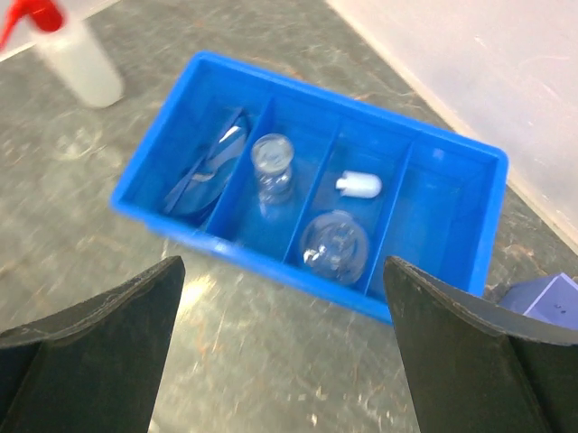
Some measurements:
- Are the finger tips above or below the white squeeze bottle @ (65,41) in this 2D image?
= below
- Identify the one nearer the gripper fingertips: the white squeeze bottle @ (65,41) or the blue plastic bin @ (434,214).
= blue plastic bin
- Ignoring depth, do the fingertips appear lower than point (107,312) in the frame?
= no
